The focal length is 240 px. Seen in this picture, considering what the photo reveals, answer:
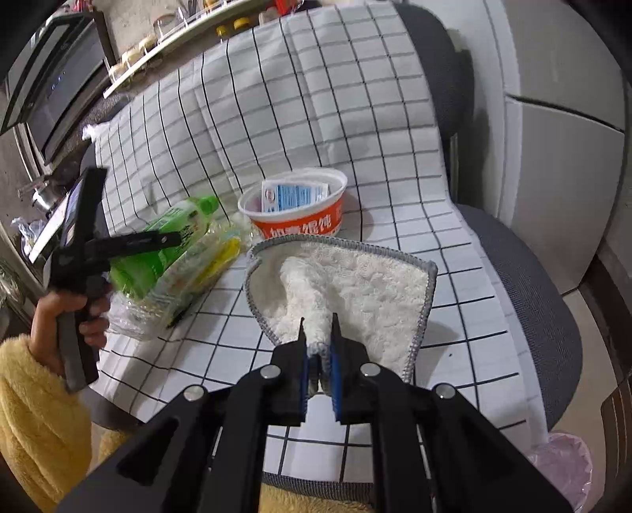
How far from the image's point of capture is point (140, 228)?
0.418 meters

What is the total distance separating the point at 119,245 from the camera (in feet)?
0.568

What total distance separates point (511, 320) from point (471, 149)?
0.439 metres

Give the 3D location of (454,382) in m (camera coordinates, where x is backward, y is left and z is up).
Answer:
(-0.142, -0.102, -0.086)

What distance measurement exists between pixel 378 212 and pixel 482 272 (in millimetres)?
184

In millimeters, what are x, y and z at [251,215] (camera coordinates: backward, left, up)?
(-269, 74, 58)

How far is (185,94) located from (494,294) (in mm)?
492

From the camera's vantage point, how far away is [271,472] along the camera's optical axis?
0.125 m

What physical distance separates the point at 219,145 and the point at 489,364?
0.435m

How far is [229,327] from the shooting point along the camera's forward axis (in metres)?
0.241

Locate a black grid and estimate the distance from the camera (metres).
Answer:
[316, 98], 0.287 metres

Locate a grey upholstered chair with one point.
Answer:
(525, 284)

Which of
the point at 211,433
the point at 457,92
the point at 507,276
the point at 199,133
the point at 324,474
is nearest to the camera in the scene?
the point at 211,433

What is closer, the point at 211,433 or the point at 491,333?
the point at 211,433

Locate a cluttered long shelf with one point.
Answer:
[177,35]

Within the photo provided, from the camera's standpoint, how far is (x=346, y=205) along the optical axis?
368mm

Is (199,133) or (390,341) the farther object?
(199,133)

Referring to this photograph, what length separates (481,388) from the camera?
129 mm

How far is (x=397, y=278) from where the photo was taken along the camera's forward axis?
0.498ft

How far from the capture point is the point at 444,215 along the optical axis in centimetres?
29.4
